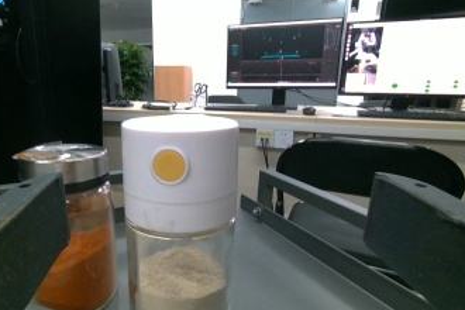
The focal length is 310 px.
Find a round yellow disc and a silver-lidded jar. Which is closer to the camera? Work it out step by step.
Round yellow disc: pixel (169, 159), depth ≈ 14.6 cm
Silver-lidded jar: pixel (78, 286), depth ≈ 20.4 cm
Compare the depths: 14.6 < 20.4
Answer: round yellow disc
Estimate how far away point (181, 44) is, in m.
3.81
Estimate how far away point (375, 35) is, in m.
1.47
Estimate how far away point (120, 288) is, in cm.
24.2
